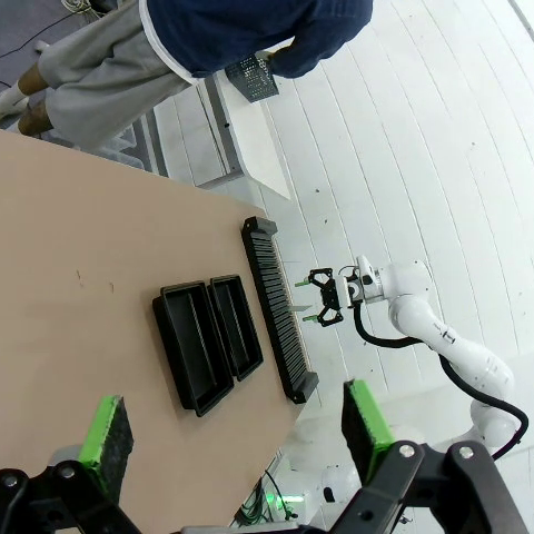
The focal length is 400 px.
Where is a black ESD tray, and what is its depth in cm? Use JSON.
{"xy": [183, 308], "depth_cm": 63.5}
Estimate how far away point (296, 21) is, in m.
0.929
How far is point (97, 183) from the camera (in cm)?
51.3
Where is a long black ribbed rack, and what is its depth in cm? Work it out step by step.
Pixel: (298, 381)
Edges: (255, 216), (305, 401)
Size in the image = sqrt((305 - 255)^2 + (401 - 216)^2) = 192 px
Real size ≈ 48.1 cm
Depth = focal length * real size / size in the image = 400 * 48.1 / 192 = 100.2 cm
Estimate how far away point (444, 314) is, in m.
1.848
